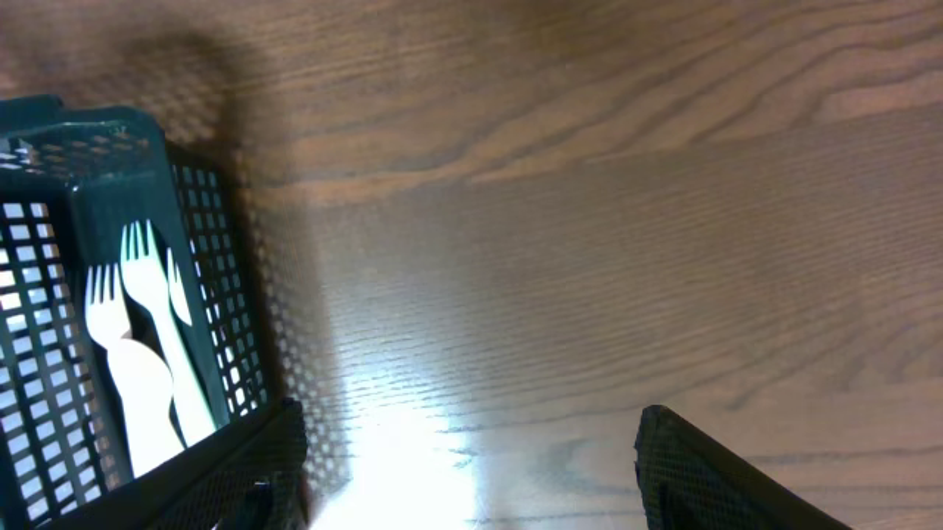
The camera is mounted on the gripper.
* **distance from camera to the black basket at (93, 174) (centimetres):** 28.7
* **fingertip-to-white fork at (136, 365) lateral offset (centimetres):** left by 20.9
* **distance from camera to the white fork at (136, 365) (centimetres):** 29.7
